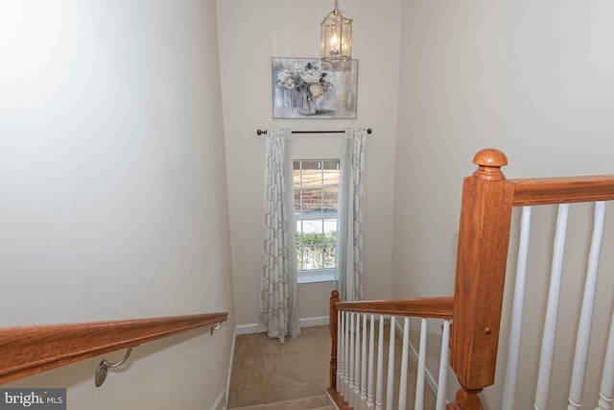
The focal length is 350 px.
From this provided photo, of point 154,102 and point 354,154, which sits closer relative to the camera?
point 154,102

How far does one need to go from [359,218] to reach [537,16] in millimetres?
2555

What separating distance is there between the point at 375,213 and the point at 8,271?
384 centimetres

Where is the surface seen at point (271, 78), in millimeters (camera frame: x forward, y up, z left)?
(3752, 1353, 374)

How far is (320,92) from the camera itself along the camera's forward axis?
387cm

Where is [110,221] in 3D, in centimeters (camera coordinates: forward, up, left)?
(110, -5, 62)

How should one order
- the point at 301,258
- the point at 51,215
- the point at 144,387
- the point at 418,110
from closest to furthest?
the point at 51,215 → the point at 144,387 → the point at 418,110 → the point at 301,258

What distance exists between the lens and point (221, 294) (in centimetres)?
310

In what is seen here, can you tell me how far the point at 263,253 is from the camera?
409cm

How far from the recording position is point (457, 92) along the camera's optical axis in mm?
2812

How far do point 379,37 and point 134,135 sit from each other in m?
3.30

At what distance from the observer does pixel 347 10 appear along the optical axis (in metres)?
3.72

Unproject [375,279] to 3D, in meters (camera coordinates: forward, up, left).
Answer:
(4.43, -0.94, -0.87)

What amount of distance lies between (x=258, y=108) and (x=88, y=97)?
9.59ft

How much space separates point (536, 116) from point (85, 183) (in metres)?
2.19

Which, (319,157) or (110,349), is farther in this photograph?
(319,157)

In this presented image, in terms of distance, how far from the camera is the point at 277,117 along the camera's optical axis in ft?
12.6

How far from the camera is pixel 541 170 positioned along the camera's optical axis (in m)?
1.95

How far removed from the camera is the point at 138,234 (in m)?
1.32

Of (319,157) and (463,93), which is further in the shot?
(319,157)

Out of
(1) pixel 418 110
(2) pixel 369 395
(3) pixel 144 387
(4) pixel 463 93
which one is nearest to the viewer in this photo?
(3) pixel 144 387

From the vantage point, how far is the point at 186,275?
1.96 meters

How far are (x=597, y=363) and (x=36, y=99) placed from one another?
7.40ft
